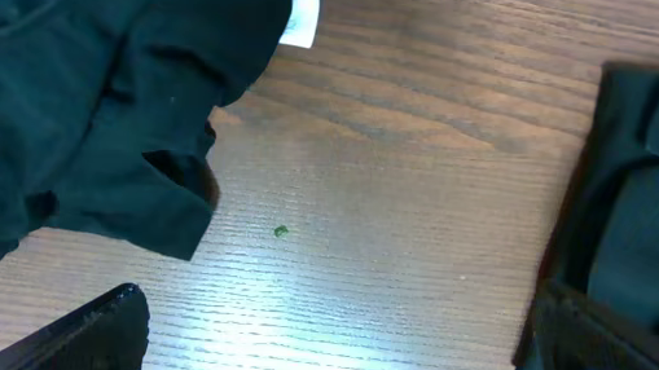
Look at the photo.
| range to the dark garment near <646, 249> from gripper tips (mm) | 249 |
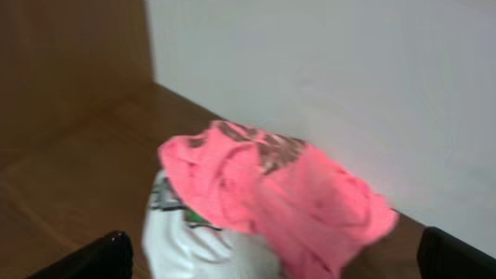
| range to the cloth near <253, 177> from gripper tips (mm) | 374 |
